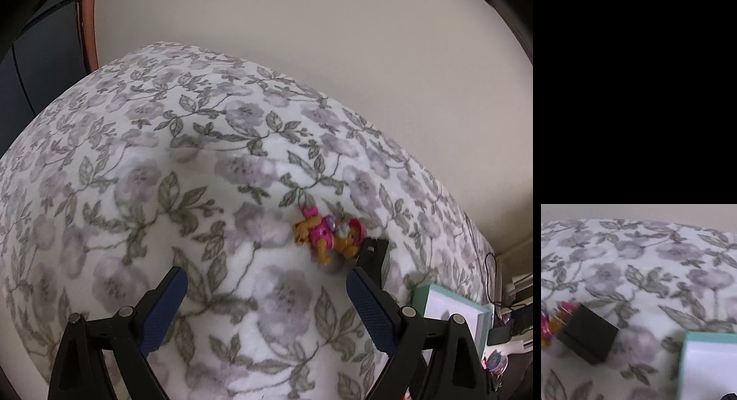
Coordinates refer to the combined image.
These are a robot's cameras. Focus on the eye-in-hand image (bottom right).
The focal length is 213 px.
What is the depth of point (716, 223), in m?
0.36
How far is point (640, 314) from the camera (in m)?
0.25
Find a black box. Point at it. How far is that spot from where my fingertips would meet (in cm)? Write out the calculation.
Where the fingertips would meet: at (630, 390), depth ≈ 12.9 cm
Black box: at (588, 337), depth ≈ 19.9 cm
Forward = object depth - fingertip depth = 19.9 - 12.9 = 7.0 cm
Right of the fingertips ≈ -4.0 cm
Down from the fingertips ≈ -3.1 cm
Total distance = √(forward² + right² + down²) = √(7.0² + (-4.0)² + (-3.1)²) = 8.6 cm
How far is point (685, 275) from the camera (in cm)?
28.4
